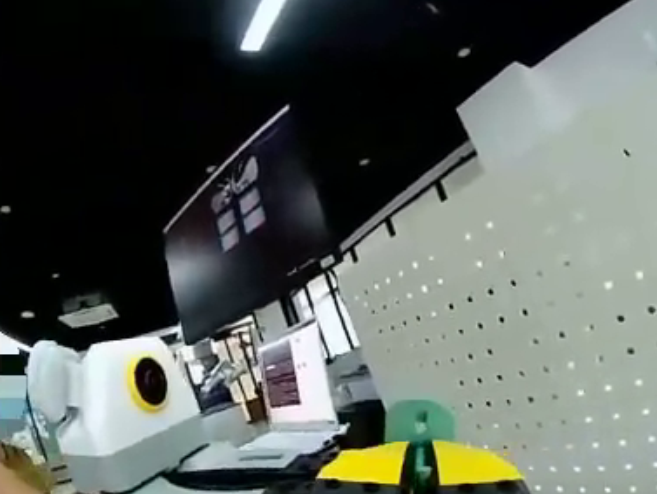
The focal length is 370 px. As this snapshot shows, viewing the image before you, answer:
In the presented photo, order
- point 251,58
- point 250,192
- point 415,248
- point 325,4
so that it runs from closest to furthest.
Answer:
point 415,248 < point 250,192 < point 325,4 < point 251,58

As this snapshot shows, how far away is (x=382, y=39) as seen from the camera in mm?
2404

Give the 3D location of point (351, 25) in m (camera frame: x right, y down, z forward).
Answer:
(0.075, -1.546, 2.252)

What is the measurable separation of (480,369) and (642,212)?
207 millimetres

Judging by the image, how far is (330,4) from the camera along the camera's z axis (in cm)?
206.7

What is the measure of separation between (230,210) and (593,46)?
2.691 meters

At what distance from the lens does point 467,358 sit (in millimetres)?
323

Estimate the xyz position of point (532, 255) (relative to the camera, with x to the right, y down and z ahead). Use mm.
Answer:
(153, 5, 248)

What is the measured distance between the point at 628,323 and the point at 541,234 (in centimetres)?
9.4

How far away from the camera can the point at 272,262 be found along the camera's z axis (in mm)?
747

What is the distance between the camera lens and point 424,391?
0.389 metres

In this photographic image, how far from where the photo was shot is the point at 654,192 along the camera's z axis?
15.9 centimetres

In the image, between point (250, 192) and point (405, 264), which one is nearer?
point (405, 264)

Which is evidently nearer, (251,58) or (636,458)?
(636,458)

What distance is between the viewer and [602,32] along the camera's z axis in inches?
69.66

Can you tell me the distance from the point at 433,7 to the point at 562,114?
123.9 cm

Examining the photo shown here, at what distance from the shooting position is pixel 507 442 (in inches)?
11.38

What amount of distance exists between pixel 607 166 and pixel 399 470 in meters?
0.224

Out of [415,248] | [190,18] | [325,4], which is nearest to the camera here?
[415,248]

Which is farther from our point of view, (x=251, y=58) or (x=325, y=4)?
(x=251, y=58)

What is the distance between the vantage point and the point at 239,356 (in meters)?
4.552

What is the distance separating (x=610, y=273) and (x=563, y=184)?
0.072m

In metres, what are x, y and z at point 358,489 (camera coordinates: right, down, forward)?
(0.004, 0.055, 0.072)
